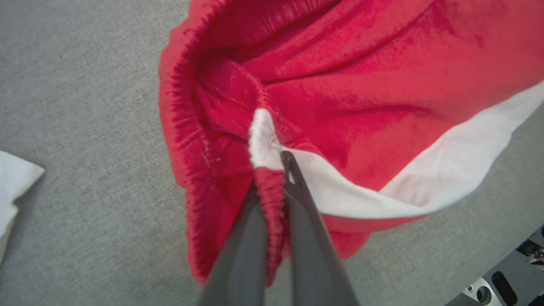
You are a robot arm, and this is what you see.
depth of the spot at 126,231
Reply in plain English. Roughly 10.3 centimeters from the viewpoint.
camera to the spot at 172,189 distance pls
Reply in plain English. The spot at 172,189 sits about 10.6 centimeters away.
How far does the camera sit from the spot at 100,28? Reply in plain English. 11.8 centimeters from the camera.
